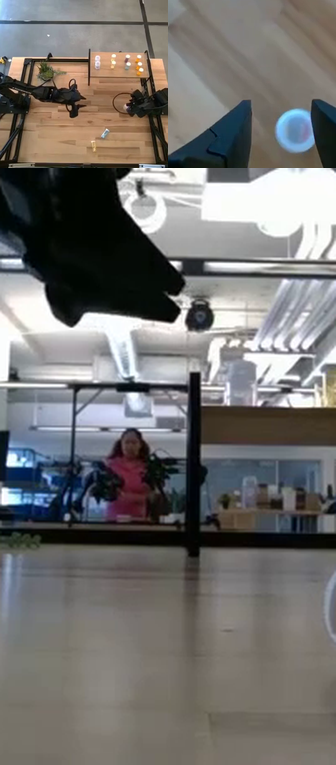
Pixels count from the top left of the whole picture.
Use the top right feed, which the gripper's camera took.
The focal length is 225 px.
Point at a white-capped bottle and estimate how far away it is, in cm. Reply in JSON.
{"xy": [294, 129], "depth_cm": 16.9}
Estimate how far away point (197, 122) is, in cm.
24.1
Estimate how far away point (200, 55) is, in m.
0.260
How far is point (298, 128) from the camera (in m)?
0.169
